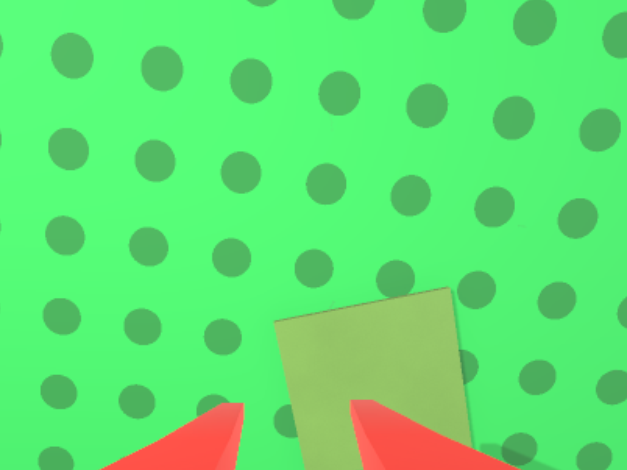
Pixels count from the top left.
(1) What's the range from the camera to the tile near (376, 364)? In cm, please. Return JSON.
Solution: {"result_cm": 17.9}
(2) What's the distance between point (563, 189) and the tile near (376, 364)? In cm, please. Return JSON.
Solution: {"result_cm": 11.5}
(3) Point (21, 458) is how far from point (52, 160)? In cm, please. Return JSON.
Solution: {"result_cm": 14.9}
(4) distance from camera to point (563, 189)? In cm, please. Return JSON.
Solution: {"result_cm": 18.6}
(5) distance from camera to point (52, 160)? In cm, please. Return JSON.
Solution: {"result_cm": 16.7}
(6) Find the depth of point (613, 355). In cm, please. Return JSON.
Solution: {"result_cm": 19.1}
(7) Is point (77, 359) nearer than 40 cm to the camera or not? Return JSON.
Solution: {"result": true}
